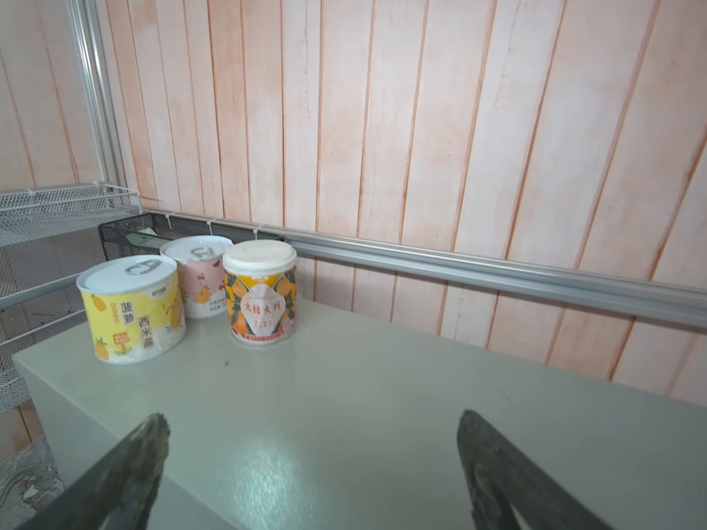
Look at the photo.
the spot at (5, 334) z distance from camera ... 45.1 cm
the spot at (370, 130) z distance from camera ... 44.1 cm
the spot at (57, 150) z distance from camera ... 49.7 cm
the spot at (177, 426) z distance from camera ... 17.8 cm
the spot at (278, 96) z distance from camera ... 46.5 cm
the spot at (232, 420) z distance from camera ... 18.7 cm
